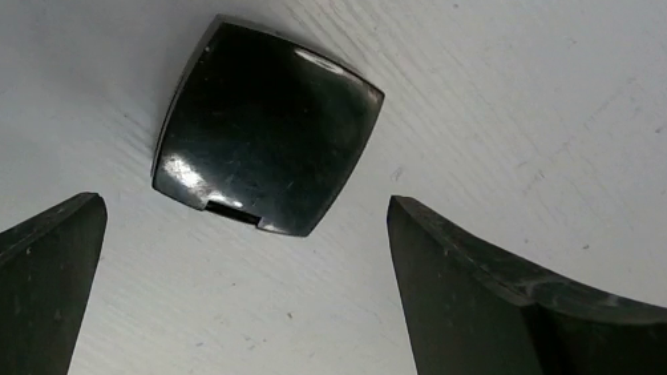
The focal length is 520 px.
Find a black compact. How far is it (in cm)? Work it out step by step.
Position in the image: (267, 125)
Edge pixels: (176, 94), (351, 172)
Apparent size = sqrt((351 - 176)**2 + (172 - 94)**2) = 192 px
True size ~ 6.8 cm
Depth = focal length * true size / apparent size = 520 * 6.8 / 192 = 18.4 cm
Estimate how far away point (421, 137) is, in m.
0.208
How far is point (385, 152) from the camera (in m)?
0.208
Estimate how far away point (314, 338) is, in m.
0.245
